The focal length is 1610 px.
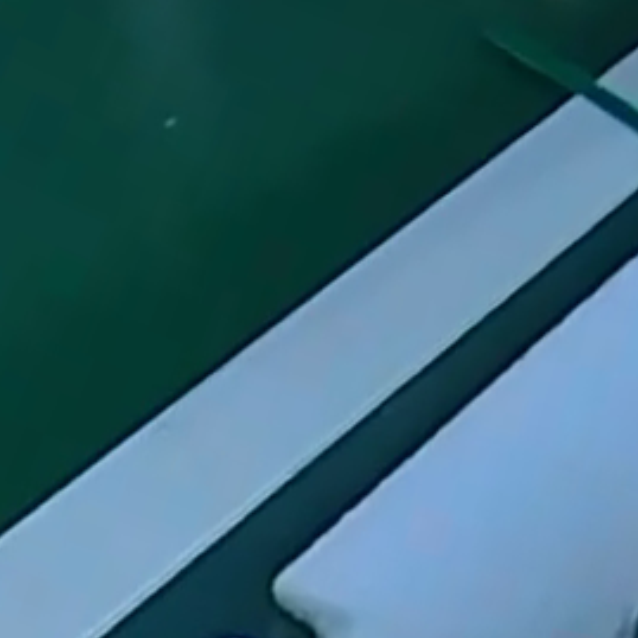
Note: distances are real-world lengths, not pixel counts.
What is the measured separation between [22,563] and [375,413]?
105 millimetres

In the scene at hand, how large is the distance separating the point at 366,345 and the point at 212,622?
101mm

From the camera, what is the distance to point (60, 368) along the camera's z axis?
63.9cm

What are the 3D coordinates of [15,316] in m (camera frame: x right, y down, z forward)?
(-0.118, -0.001, 0.623)

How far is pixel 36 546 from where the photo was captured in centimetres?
42.4

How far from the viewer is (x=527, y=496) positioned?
1.382ft

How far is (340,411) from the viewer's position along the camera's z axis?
457 mm

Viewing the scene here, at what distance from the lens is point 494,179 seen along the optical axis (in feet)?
1.650

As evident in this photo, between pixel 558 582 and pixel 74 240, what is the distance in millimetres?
259

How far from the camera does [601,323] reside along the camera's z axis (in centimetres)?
44.9

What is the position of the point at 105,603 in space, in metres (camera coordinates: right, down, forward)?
(-0.055, 0.072, 0.416)

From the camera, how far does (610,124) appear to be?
512 mm

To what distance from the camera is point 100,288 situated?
0.609 metres

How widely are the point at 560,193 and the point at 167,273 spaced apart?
16.7 cm

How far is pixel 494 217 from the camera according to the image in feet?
1.626

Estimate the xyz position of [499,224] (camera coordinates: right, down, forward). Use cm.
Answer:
(5.6, -2.9, 49.5)
